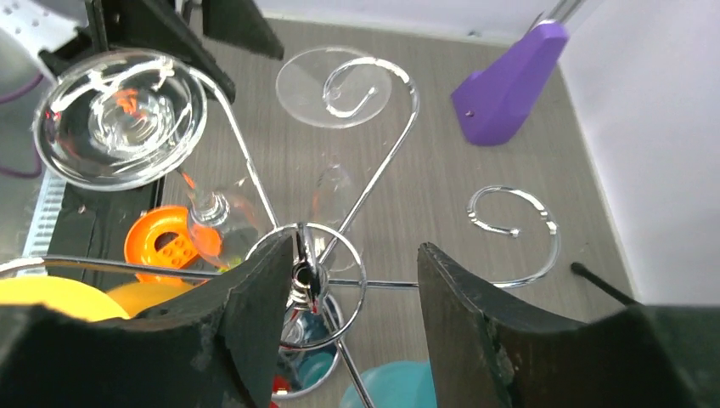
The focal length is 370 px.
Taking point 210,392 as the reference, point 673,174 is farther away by 478 mm.
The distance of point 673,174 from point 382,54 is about 501 mm.
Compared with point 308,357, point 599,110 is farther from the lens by 237 mm.
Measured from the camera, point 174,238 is 447 mm away.
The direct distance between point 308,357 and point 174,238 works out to 217 mm.
